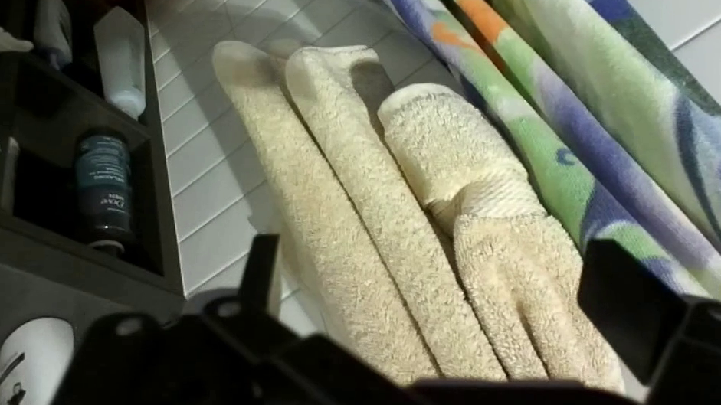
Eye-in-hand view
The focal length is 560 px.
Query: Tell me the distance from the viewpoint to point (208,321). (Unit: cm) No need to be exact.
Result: 11
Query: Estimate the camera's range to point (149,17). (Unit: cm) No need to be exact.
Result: 98
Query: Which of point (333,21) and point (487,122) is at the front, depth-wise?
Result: point (487,122)
